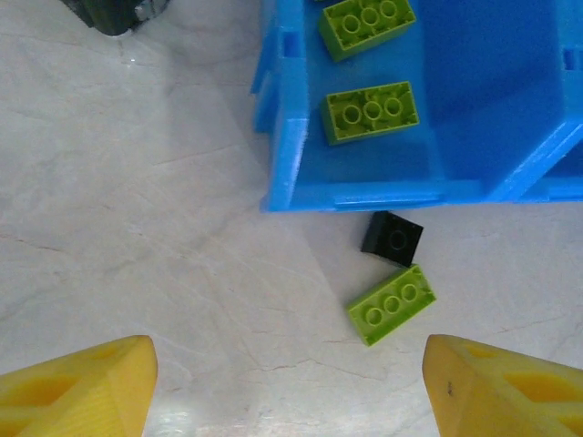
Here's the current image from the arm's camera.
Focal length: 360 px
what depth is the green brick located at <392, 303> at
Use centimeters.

26.3 cm

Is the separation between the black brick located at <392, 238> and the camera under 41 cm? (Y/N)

Y

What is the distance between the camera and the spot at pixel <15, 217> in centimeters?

22.3 cm

